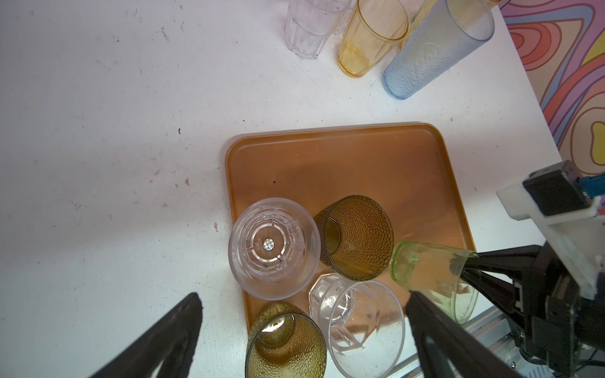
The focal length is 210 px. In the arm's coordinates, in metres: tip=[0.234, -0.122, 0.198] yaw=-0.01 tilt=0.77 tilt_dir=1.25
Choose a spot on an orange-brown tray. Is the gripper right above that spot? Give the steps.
Orange-brown tray: pixel (327, 170)
Going straight down, the gripper lands at: (260, 268)
Gap right in the image ≈ 0.094 m
Gap up in the image ≈ 0.127 m
Image right, in the arm's axes = (cos(yaw), sin(yaw)) = (cos(-0.01), sin(-0.01)) = (1.000, -0.010)
Image up, in the arm's axes = (-sin(yaw), cos(yaw)) = (0.010, 1.000)
Move = gap right * image right + gap up * image up = 0.094 * (1.000, -0.010) + 0.127 * (0.010, 1.000) = (0.095, 0.126) m
New position = tip + move = (0.234, -0.122) + (0.095, 0.126) = (0.329, 0.004) m
Length of the move = sqrt(0.095^2 + 0.126^2) = 0.158 m
Lined up (within 0.02 m)? 0.158 >= 0.02, so no
